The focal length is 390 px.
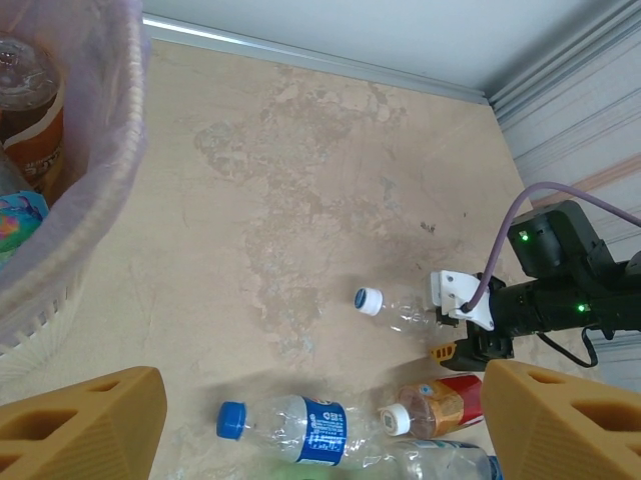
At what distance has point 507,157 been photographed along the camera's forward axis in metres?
0.799

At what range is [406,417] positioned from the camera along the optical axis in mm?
417

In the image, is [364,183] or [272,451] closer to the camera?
[272,451]

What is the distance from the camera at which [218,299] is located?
40.5 centimetres

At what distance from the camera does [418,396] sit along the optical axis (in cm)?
43.1

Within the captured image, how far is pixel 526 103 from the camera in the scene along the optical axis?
2.781ft

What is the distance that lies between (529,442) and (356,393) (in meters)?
0.395

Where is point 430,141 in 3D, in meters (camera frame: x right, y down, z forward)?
(0.201, -0.170, 0.688)

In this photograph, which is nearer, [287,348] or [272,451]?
[272,451]

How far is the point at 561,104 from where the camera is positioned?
78.7 centimetres

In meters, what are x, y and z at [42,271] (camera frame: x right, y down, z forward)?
(-0.059, 0.007, 0.083)

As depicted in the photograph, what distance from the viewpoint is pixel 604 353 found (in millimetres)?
747

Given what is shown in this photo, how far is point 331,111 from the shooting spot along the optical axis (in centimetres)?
59.0

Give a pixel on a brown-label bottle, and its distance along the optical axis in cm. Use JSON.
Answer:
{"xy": [25, 120], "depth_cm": 22.5}

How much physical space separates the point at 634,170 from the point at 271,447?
2.520 ft

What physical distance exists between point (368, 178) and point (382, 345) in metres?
0.240

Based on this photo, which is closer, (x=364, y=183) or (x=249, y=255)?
(x=249, y=255)

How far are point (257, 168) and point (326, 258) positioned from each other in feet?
0.463
